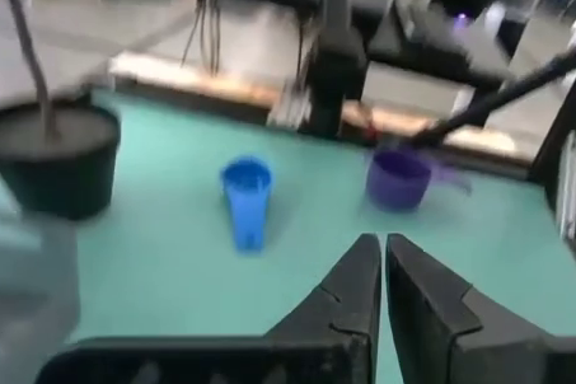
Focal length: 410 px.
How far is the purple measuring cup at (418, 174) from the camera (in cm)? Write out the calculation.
Actual span ≈ 6.5 cm
Opposite edges: (418, 154), (418, 204)
Apparent span = 204 - 154 = 50 px
Depth = focal length × actual span / apparent span = 410 × 6.5 / 50 = 53.3 cm
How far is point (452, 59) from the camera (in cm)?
92.7
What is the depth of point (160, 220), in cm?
44.0
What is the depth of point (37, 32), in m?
2.94
